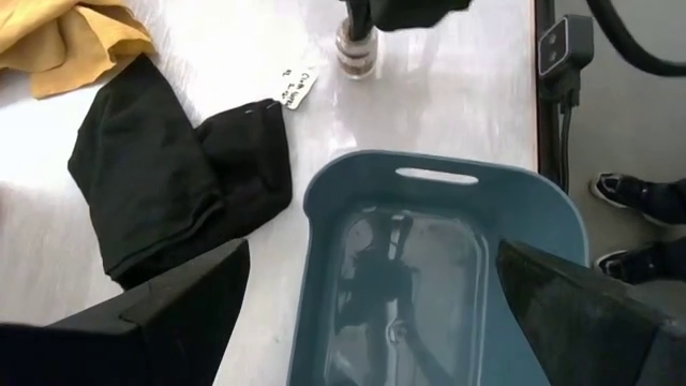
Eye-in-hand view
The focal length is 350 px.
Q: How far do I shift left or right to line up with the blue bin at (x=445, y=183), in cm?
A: Right: 7.2 cm.
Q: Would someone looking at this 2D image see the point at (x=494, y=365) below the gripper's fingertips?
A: Yes.
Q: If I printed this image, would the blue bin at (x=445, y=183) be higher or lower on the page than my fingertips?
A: Higher.
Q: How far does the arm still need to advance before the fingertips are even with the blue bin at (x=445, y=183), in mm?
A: Around 179 mm.
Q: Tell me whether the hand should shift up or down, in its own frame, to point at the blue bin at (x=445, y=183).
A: Down.
